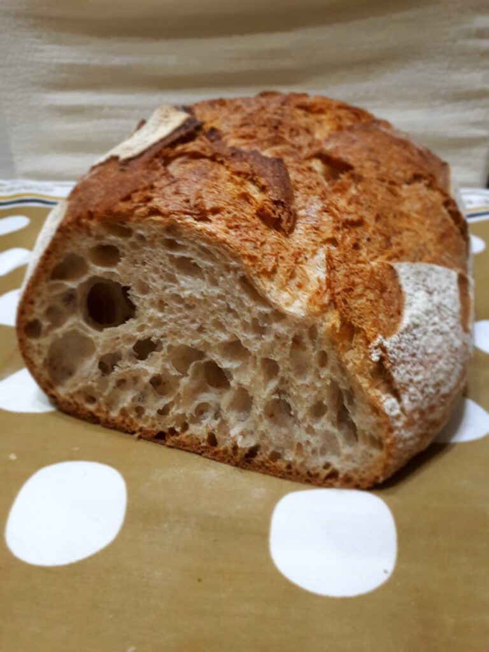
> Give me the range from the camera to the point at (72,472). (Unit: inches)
Somewhere near 17.8 inches.
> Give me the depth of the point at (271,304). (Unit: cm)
The depth is 41.6 centimeters.
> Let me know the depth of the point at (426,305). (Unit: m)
0.448 meters or so.
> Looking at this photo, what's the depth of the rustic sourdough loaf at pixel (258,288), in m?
The rustic sourdough loaf at pixel (258,288) sits about 0.415 meters away.
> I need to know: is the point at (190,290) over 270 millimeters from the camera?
yes
